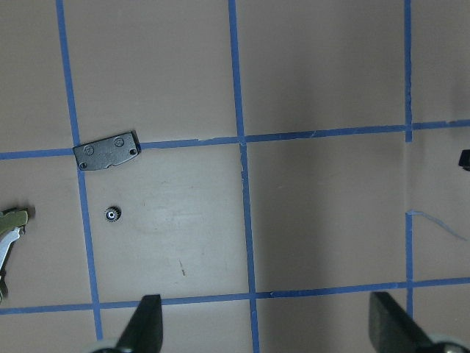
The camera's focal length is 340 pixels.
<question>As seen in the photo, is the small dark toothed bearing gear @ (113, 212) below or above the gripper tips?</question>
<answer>above</answer>
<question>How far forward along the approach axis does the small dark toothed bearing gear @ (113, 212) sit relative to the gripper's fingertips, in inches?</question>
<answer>13.2</answer>
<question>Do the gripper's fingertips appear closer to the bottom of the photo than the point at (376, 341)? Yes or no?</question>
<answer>no</answer>
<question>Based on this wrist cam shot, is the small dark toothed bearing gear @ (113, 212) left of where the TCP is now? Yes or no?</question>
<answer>yes</answer>
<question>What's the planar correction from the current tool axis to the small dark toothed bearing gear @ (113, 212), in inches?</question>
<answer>left 7.7, then down 1.3</answer>
